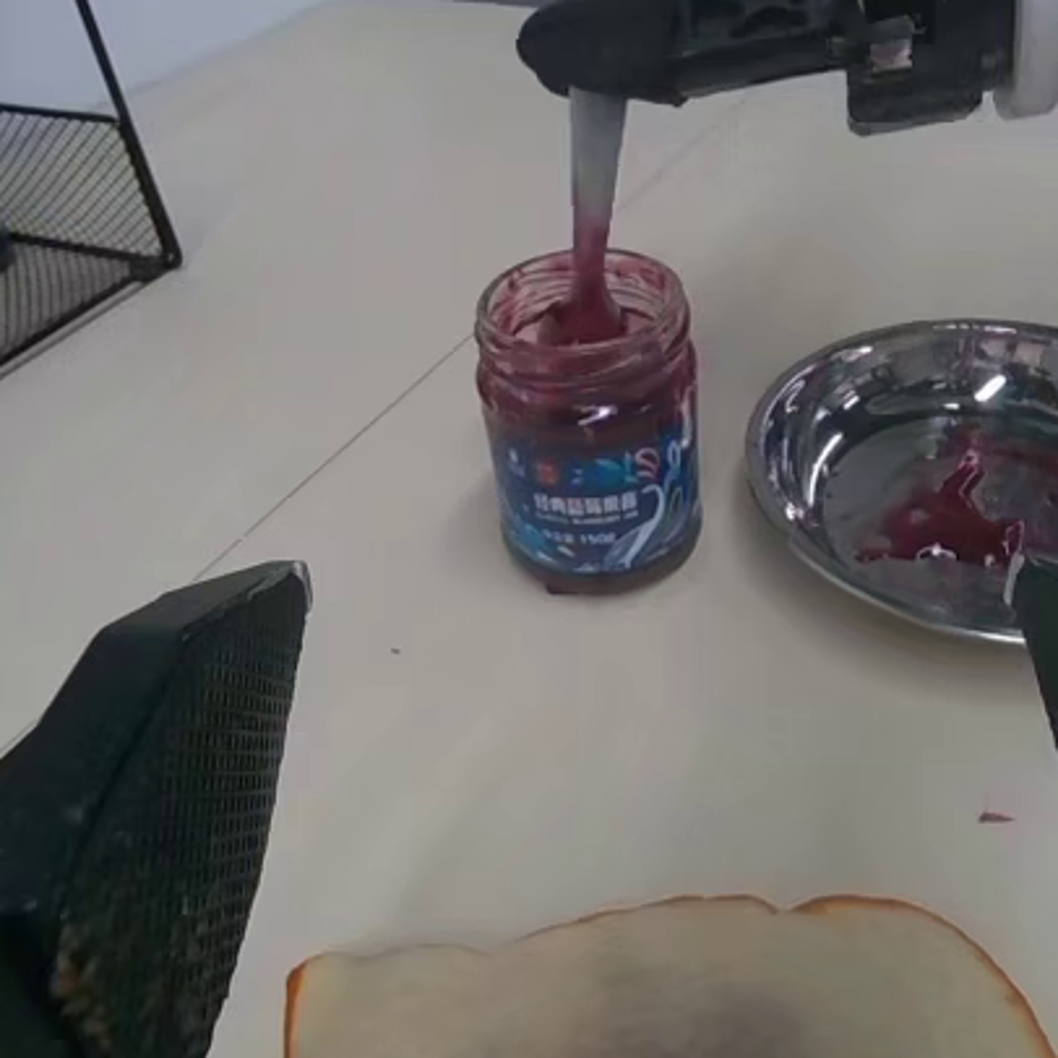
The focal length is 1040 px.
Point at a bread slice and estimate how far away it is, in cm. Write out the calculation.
Pixel: (691, 1007)
Opposite edges: (287, 1009), (1030, 1009)
Size in pixels = 1030 − 287 = 743 px
Physical size ≈ 13.4 cm
Distance from the camera = focal length × physical size ÷ size in pixels = 1040 × 13.4 ÷ 743 = 18.8 cm
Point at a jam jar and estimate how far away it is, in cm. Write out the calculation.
Pixel: (587, 420)
Opposite edges: (488, 427), (693, 417)
Size in pixels = √((693 − 488)² + (427 − 417)²) = 205 px
Physical size ≈ 5.1 cm
Distance from the camera = focal length × physical size ÷ size in pixels = 1040 × 5.1 ÷ 205 = 25.9 cm
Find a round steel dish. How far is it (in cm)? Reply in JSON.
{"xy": [923, 457], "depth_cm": 30.5}
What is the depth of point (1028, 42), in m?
0.204
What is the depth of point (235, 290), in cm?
44.0
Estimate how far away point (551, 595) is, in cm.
28.2
